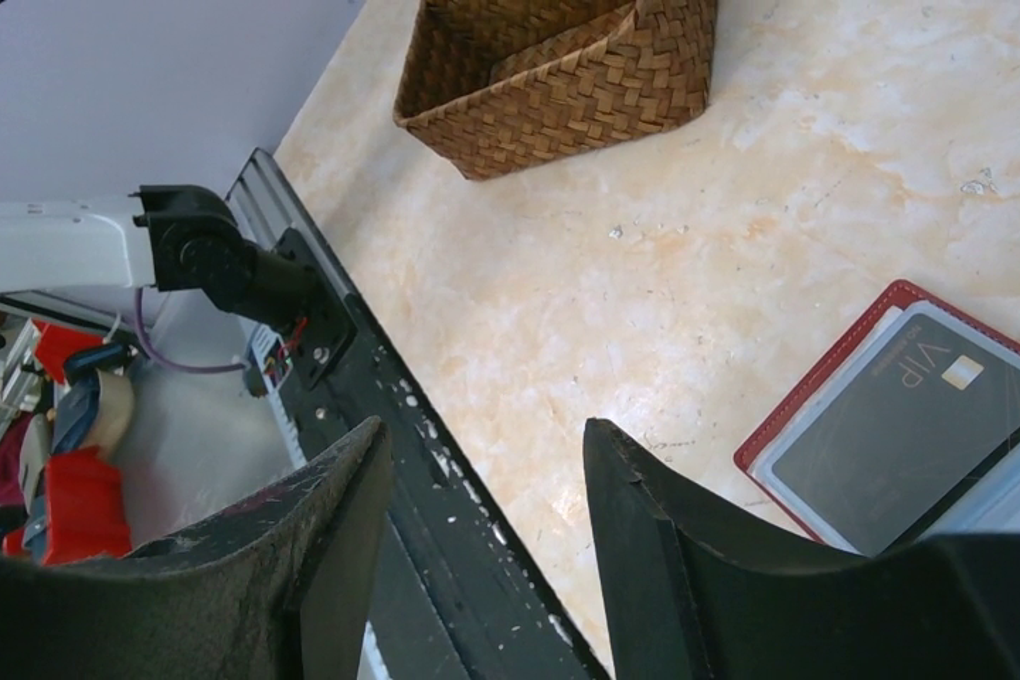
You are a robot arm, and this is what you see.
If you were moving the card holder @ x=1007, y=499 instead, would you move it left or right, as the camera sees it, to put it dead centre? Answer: left
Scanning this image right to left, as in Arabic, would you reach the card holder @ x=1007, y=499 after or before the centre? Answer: before
